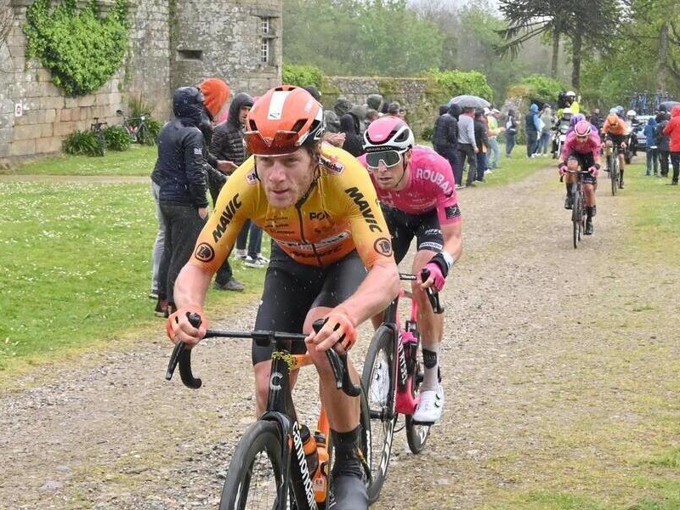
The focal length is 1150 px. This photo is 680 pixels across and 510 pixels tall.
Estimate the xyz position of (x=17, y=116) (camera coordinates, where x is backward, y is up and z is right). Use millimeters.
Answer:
(-31081, 3722, -8693)

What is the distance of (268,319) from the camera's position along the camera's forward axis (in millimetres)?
5046

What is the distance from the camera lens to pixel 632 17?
66.9 m

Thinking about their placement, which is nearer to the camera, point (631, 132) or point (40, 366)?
point (40, 366)

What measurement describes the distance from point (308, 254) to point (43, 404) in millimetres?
3815

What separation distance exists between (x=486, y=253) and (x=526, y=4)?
150 ft

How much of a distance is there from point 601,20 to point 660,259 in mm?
46932

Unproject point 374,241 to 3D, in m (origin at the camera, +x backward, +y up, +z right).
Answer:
(-4.83, 0.06, 0.14)

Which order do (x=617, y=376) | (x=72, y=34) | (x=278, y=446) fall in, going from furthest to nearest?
(x=72, y=34) → (x=617, y=376) → (x=278, y=446)

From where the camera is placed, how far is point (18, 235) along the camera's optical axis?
16.2 metres

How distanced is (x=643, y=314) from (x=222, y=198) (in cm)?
783

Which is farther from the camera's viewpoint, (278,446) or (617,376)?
(617,376)

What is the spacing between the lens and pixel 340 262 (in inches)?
207

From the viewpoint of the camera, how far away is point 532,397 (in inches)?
331

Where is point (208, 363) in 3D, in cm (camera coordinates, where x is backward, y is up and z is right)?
(-958, -90, -109)

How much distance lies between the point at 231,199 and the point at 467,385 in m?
4.40

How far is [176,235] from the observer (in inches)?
443

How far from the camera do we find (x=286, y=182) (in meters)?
4.60

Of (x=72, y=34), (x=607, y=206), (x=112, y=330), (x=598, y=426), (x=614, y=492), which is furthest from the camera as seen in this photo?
(x=72, y=34)

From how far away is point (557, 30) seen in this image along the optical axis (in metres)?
60.0

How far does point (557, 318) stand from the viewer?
11636 mm

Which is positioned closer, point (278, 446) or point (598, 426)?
point (278, 446)

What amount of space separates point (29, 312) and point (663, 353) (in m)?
6.10
